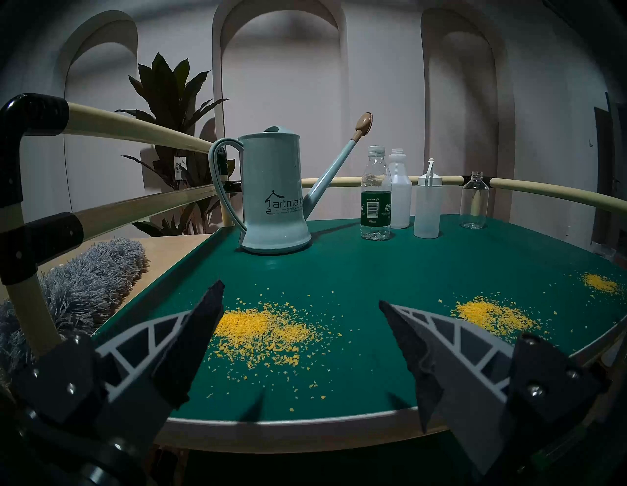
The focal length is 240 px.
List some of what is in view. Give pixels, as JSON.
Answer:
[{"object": "rail post", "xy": [32, 302]}]

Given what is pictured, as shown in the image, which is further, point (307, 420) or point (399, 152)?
point (399, 152)

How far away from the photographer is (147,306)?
0.256m

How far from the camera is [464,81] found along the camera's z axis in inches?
60.67

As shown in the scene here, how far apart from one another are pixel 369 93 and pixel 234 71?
0.883 metres

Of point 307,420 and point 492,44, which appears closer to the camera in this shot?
point 307,420

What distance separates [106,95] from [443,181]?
2.109 m

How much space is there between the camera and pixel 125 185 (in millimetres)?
1520

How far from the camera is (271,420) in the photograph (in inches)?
5.10

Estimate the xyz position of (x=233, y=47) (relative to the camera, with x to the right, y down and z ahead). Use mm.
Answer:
(-487, -1269, 1379)

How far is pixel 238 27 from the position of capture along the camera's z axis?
1.343 metres

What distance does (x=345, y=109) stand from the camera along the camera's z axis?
1455 mm

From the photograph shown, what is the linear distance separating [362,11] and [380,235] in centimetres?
159.4

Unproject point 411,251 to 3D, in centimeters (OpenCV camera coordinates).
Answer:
(18.3, 1.9, 41.1)

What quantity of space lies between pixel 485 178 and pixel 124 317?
2.862 ft

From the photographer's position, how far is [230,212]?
1.370 ft

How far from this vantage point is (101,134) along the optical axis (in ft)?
0.654
